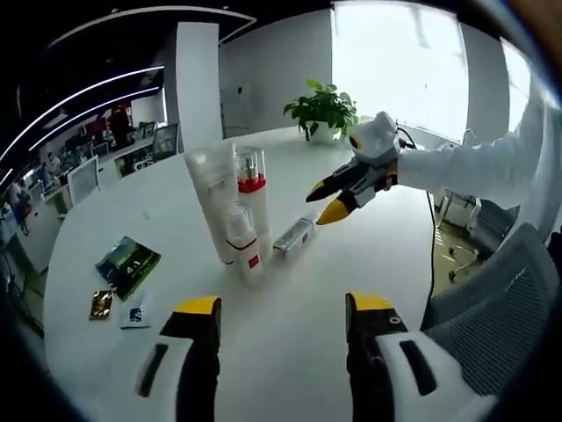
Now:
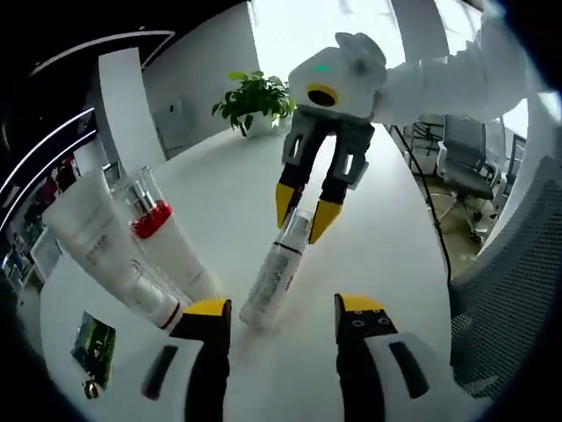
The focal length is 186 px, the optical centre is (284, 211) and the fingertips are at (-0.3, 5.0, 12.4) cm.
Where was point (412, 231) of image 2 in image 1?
[409, 256]
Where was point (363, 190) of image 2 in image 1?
[381, 218]
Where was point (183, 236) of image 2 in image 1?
[266, 201]
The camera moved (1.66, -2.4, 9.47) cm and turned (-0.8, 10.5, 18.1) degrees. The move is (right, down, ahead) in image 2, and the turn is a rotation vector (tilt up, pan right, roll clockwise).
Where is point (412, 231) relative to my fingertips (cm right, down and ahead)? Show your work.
In image 1: (409, 256)
Lens distortion: too large to triangulate
Depth ≈ 21.9 cm
Right of the camera ≈ 18.3 cm
Down from the camera ≈ 2.9 cm
Offset = (right, down, depth) − fingertips = (18.3, 2.9, 21.9) − (-0.3, 5.0, 12.4) = (18.6, -2.1, 9.5) cm
If I closed now, would that point be between the fingertips? no
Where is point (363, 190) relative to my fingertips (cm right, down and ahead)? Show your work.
In image 1: (381, 218)
Lens distortion: too large to triangulate
Depth ≈ 32.2 cm
Right of the camera ≈ 14.8 cm
Down from the camera ≈ -4.0 cm
Offset = (right, down, depth) − fingertips = (14.8, -4.0, 32.2) − (-0.3, 5.0, 12.4) = (15.1, -9.0, 19.8) cm
If I closed now, would that point be between the fingertips? no
